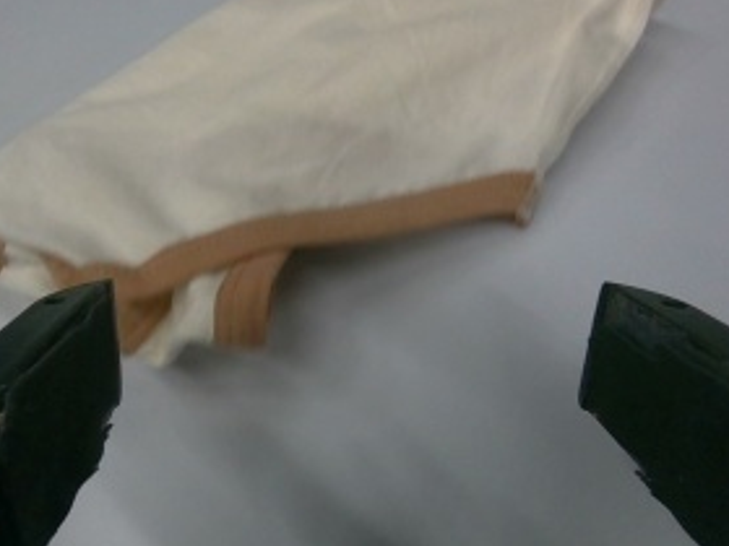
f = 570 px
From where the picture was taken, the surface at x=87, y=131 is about 19.4 centimeters away.
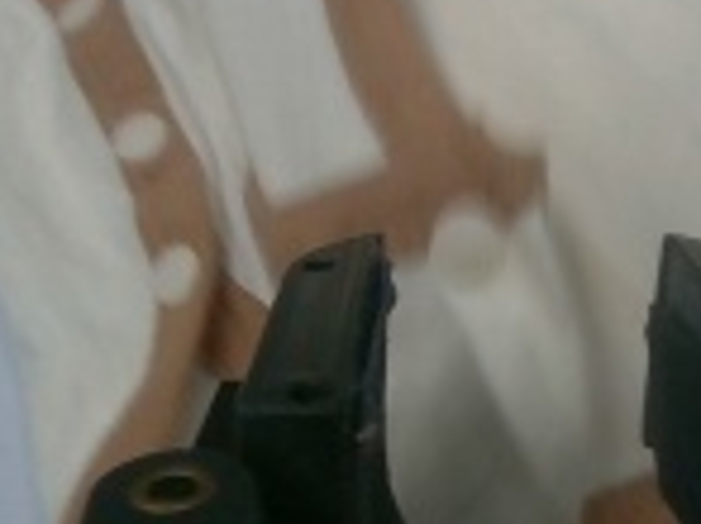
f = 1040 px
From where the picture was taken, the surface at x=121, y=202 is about 16.1 centimeters away.
